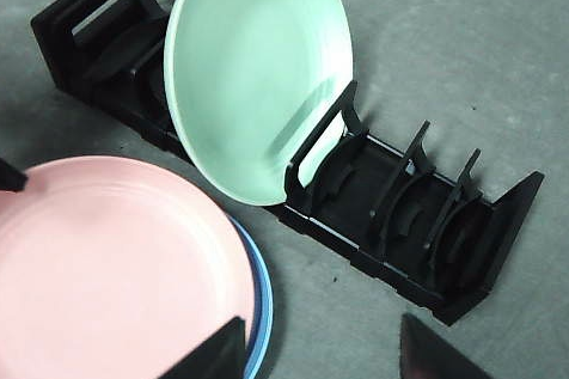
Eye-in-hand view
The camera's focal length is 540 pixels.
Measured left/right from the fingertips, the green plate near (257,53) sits 50 mm to the left.
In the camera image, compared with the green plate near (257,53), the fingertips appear lower.
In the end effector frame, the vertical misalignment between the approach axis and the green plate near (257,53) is 29 mm up.
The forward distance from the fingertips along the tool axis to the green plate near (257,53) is 332 mm.
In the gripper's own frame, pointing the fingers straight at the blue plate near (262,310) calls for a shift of 44 mm to the left and 147 mm down.
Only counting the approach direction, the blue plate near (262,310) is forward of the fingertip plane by 241 mm.
